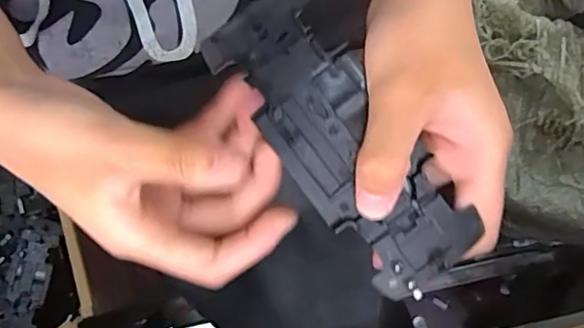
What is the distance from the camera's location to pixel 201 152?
7.65 inches

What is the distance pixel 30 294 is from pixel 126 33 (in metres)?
0.480

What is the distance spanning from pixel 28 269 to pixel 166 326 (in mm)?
219

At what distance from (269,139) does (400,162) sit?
56 mm

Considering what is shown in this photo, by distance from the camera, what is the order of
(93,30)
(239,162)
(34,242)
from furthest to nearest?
(34,242)
(93,30)
(239,162)

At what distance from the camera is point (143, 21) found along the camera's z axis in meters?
0.336

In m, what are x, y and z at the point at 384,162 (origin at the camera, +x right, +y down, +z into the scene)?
(0.032, -0.001, 0.184)

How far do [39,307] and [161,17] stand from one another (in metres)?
0.501

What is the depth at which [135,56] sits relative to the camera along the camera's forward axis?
34.5 cm

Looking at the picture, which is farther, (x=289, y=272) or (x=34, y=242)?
(x=34, y=242)

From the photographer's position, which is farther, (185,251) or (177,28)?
(177,28)

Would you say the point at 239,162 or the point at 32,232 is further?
the point at 32,232

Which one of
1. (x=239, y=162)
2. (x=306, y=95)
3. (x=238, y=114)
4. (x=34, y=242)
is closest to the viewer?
(x=239, y=162)

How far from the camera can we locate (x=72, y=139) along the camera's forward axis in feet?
0.652

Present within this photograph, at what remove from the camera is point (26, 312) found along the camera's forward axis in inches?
26.71

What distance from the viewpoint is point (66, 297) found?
74.0cm

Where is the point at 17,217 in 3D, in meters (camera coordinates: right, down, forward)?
(-0.357, 0.070, 0.697)

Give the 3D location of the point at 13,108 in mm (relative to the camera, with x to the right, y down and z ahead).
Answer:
(-105, -21, 202)

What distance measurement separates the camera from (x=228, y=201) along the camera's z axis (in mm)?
240

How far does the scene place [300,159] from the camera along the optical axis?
0.700 ft

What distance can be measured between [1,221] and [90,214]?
590 mm

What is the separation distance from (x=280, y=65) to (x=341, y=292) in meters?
0.248

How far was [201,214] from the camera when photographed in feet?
0.782
